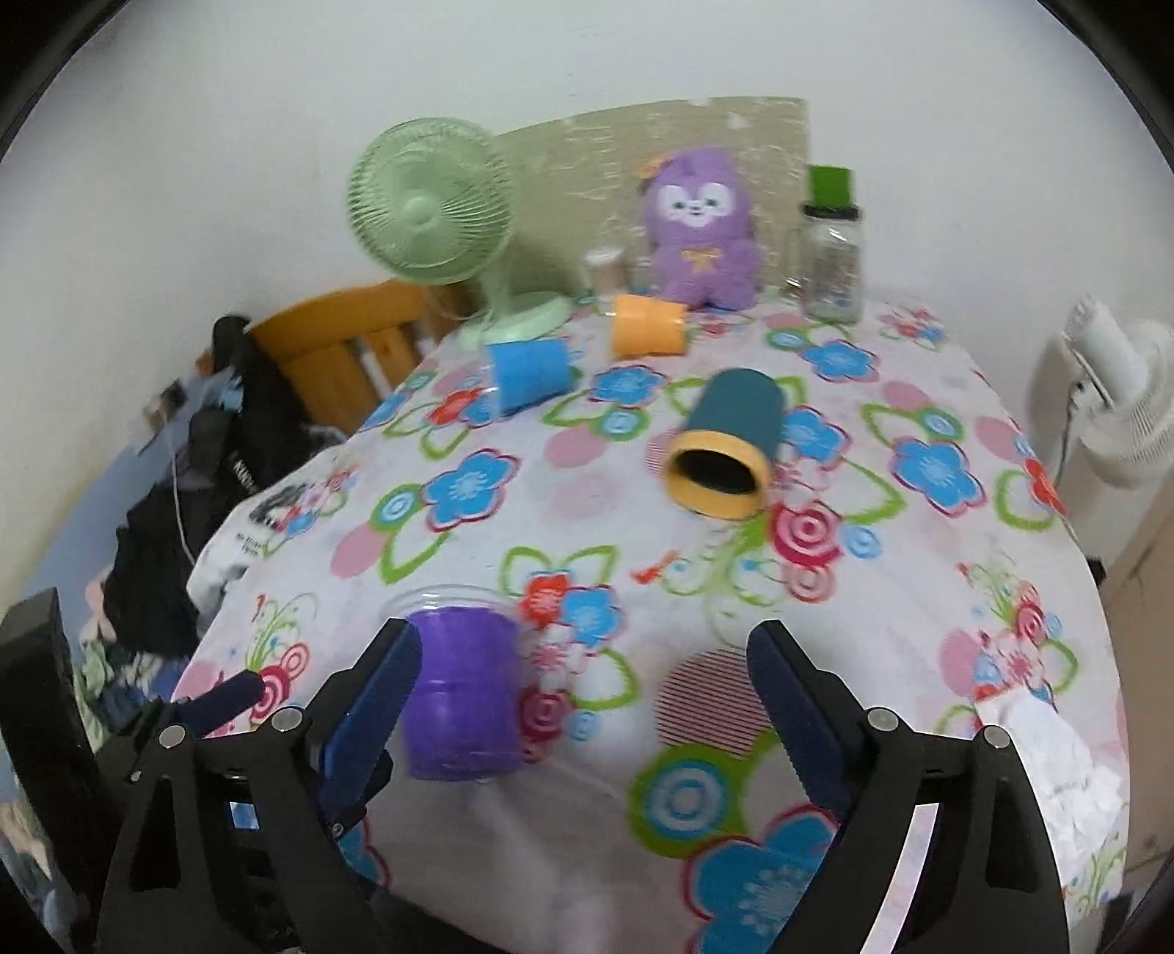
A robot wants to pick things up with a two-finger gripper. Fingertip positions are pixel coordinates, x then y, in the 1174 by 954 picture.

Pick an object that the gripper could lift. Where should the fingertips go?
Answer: [[677, 426], [798, 450]]

